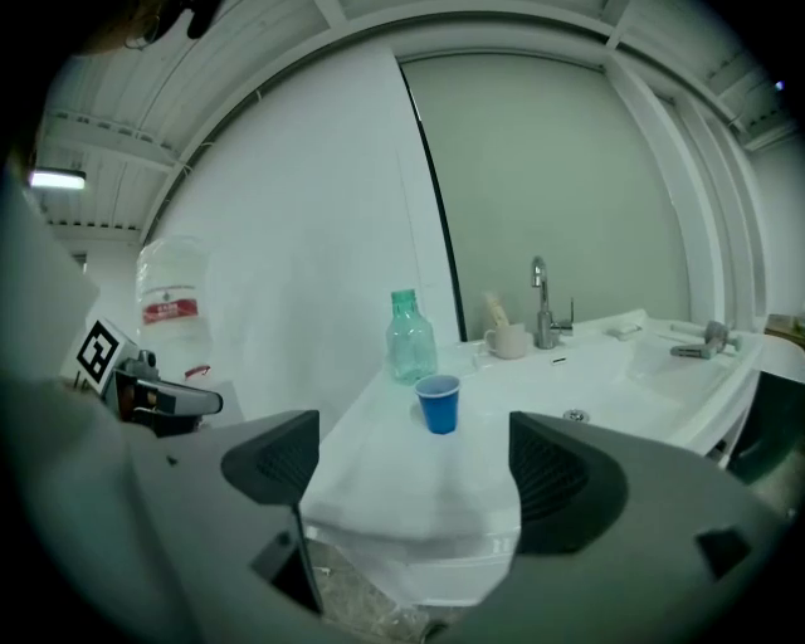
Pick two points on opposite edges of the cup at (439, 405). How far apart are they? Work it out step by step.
Real size ≈ 5.6 cm
Edges: (420, 405), (458, 405)
Apparent size = 458 - 420 = 38 px
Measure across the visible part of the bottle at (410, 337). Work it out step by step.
Real size ≈ 12.0 cm
Edges: (386, 337), (433, 337)
Apparent size = 433 - 386 = 47 px
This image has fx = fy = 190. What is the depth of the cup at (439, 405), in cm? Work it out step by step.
Depth = focal length · real size / apparent size = 190 · 5.6 / 38 = 28.0 cm
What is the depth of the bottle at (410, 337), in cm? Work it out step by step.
Depth = focal length · real size / apparent size = 190 · 12.0 / 47 = 48.5 cm
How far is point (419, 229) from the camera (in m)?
0.575
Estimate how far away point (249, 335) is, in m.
0.788
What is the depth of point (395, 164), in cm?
56.2
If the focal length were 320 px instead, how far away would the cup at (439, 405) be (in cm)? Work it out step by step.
Depth = focal length · real size / apparent size = 320 · 5.6 / 38 = 47.2 cm
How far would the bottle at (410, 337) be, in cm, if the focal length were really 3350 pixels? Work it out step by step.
Depth = focal length · real size / apparent size = 3350 · 12.0 / 47 = 855.3 cm
